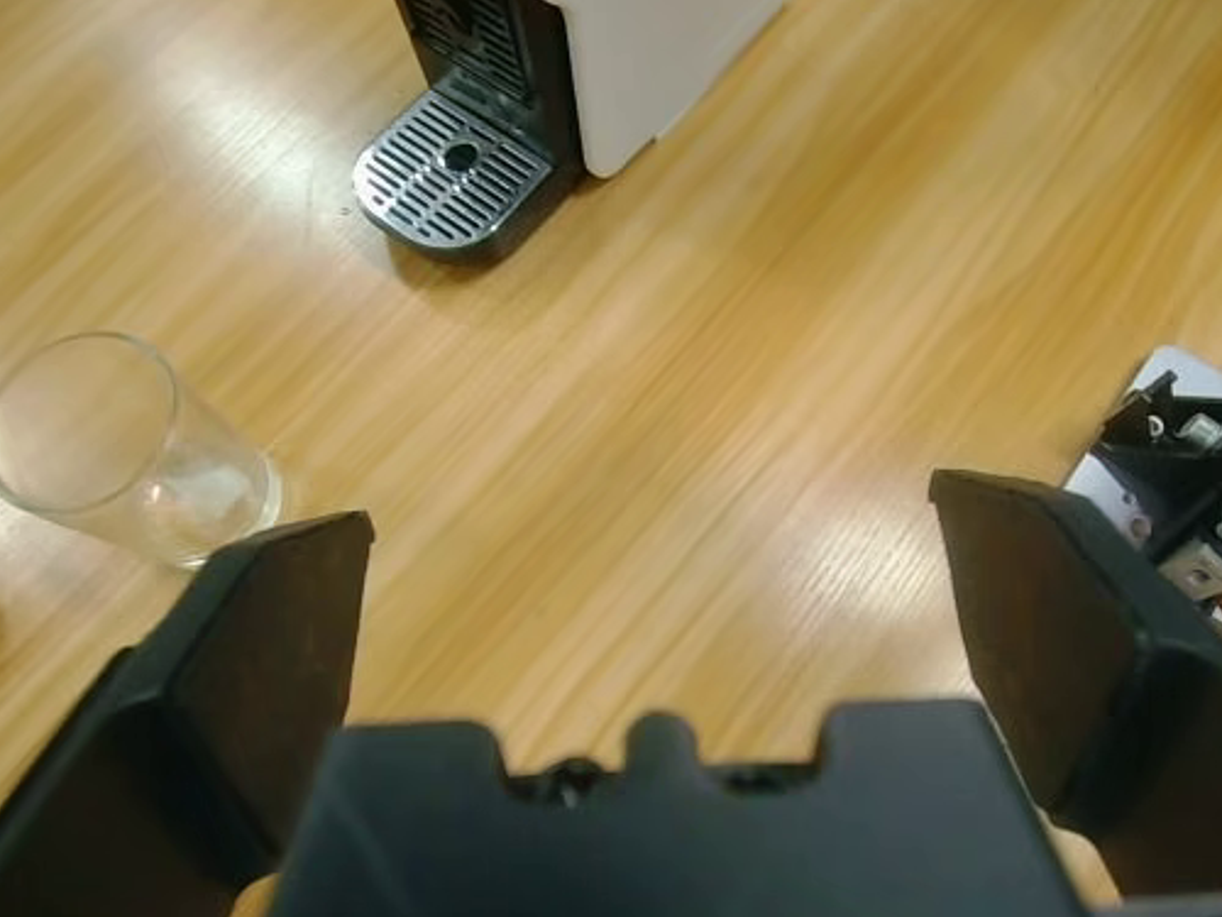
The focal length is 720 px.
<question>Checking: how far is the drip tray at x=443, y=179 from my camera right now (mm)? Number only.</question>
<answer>355</answer>
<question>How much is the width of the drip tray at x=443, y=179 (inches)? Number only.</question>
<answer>3.4</answer>
